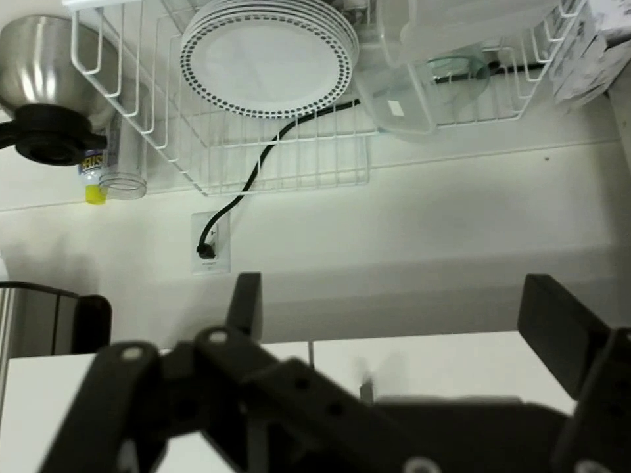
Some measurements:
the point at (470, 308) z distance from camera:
79 cm
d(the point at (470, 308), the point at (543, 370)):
35 cm
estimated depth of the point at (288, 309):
83 cm
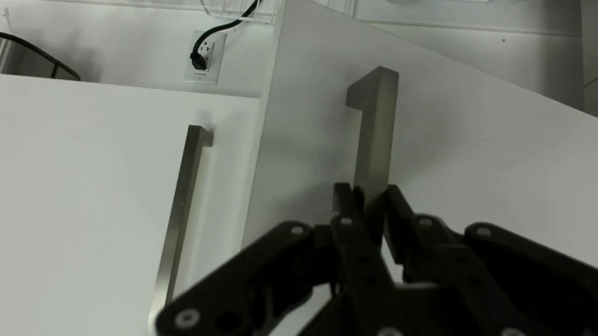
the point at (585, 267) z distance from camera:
10 cm
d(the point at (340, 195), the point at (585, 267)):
9 cm
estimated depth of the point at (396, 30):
71 cm
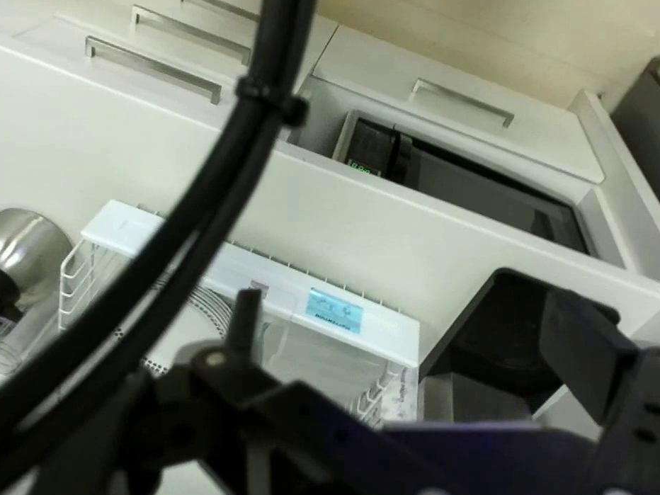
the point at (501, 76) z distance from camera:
146 cm
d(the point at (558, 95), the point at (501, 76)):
16 cm
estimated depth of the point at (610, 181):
114 cm
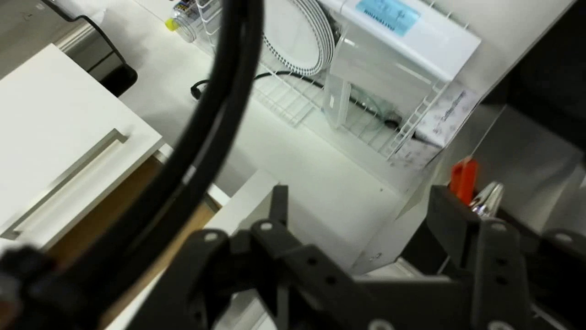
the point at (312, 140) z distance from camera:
98 cm
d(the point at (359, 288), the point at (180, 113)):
102 cm
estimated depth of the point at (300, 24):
80 cm
